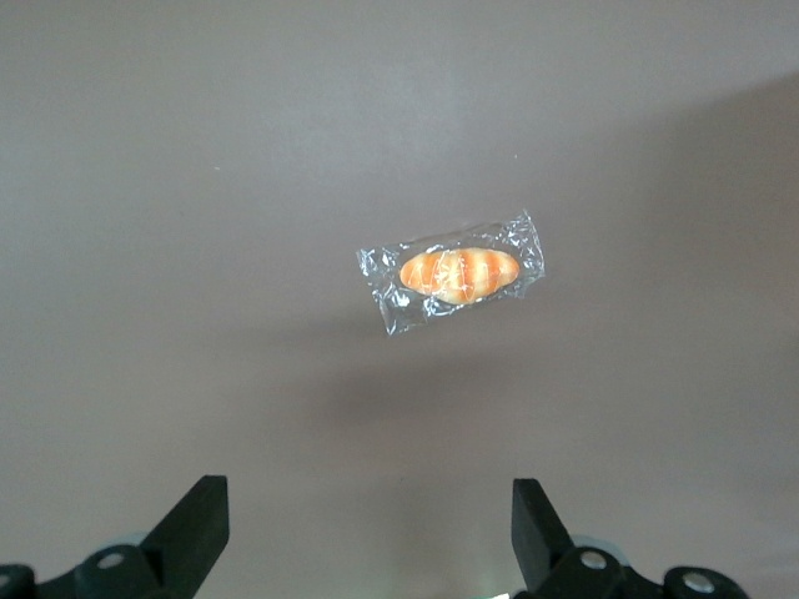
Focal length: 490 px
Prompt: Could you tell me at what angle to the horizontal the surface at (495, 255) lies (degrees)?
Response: 35

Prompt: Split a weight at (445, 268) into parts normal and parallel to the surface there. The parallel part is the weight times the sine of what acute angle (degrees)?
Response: 23

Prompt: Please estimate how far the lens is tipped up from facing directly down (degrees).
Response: 12

